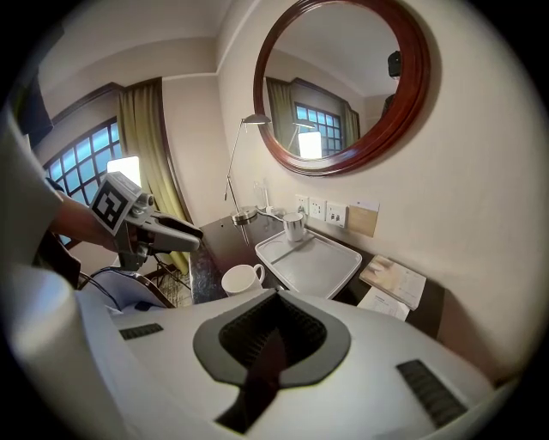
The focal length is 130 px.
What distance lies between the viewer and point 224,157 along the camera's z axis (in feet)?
4.13

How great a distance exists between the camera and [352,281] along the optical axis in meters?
0.31

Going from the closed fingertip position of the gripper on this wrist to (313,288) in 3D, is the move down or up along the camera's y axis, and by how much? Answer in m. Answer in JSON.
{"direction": "down", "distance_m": 0.120}

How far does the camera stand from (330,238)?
516 mm

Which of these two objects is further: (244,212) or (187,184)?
(187,184)

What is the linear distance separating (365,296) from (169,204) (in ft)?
5.37

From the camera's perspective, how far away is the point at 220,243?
59.9 cm

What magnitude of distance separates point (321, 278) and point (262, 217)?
548mm

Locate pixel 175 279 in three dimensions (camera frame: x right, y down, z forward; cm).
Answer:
(-126.9, 71.9, 129.5)

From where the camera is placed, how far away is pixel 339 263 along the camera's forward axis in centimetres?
36.4

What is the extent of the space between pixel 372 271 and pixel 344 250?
0.12 m

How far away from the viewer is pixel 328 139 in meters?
0.37

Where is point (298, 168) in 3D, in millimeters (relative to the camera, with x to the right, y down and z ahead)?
(93, -231, 528)

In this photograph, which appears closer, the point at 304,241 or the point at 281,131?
the point at 304,241

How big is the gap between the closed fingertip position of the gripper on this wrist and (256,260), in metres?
0.37

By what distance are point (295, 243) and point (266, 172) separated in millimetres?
536

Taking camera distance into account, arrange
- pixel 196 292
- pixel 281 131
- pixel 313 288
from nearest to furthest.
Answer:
pixel 313 288 → pixel 196 292 → pixel 281 131

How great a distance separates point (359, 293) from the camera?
27.4cm

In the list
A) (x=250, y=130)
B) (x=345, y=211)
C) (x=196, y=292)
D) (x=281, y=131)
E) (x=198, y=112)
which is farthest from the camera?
(x=198, y=112)

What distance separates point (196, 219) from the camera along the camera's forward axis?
50.36 inches

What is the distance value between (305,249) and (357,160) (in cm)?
33.3

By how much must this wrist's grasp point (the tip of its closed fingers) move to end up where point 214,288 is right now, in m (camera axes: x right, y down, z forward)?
(-0.192, 0.157, 0.255)

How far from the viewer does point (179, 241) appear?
0.558ft

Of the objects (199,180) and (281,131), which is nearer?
(281,131)

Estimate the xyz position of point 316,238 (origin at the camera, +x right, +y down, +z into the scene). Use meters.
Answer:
(0.157, 0.064, 0.496)

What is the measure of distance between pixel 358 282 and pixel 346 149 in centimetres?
39.0

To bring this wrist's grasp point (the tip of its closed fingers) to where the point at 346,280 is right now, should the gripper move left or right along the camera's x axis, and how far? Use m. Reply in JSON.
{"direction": "right", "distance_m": 0.194}
